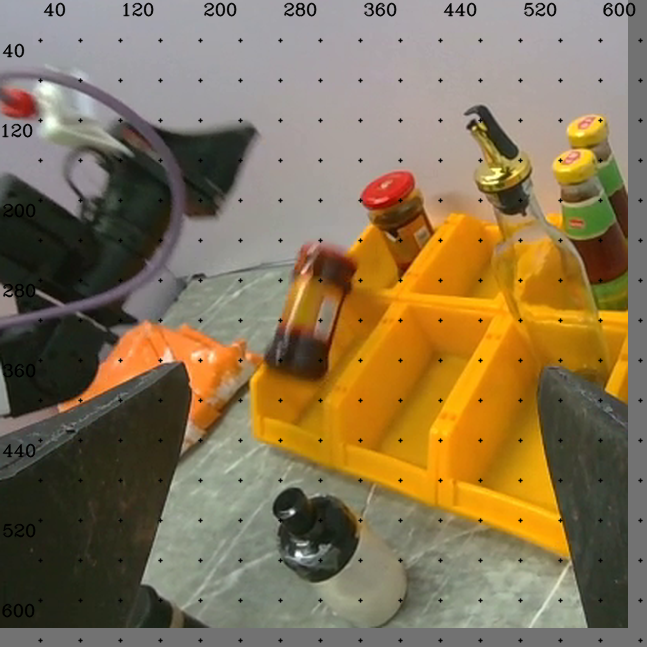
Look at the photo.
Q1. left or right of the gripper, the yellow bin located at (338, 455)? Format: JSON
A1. {"answer": "left"}

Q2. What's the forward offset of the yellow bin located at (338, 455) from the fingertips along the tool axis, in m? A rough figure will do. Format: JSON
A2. {"answer_m": 0.17}

